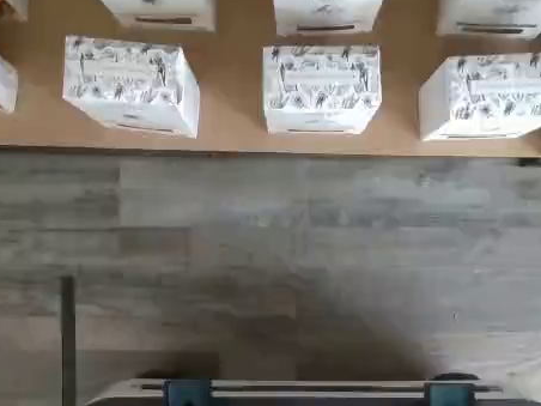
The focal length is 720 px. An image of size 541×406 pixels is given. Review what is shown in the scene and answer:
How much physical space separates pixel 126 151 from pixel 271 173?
0.674 feet

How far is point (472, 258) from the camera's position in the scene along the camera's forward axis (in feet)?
3.25

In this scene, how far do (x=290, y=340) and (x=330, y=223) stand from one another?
17.3cm

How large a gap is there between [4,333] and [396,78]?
63.7 cm

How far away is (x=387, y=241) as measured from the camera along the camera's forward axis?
99.5cm

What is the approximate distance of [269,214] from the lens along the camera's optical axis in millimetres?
1004

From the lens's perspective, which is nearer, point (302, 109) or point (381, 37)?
point (302, 109)

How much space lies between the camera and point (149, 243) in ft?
3.30

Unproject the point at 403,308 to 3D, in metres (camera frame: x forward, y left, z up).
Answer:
(0.988, -0.184, -0.145)

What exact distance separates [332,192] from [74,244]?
36.7 cm

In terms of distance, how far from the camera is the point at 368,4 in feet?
2.72

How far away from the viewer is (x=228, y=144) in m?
0.95

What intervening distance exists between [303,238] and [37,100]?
397mm

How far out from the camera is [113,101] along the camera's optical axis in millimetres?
770

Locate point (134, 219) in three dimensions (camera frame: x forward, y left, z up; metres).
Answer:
(1.009, 0.190, -0.024)

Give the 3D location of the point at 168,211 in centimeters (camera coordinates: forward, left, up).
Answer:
(100.9, 14.3, -1.2)

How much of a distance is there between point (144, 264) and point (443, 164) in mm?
437

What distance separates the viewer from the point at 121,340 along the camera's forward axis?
3.274 feet

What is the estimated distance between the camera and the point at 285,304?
0.99 metres

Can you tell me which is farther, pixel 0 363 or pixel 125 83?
pixel 0 363
